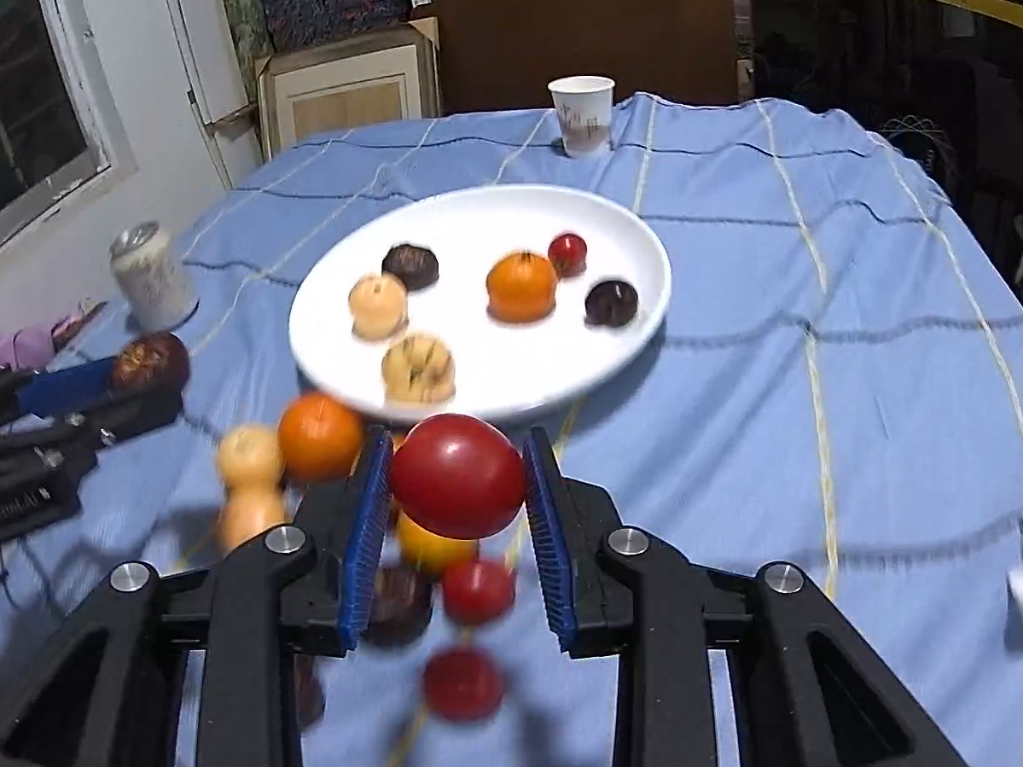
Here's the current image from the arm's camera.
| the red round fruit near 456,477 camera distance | 11 centimeters |
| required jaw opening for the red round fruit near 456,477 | 3 centimeters |
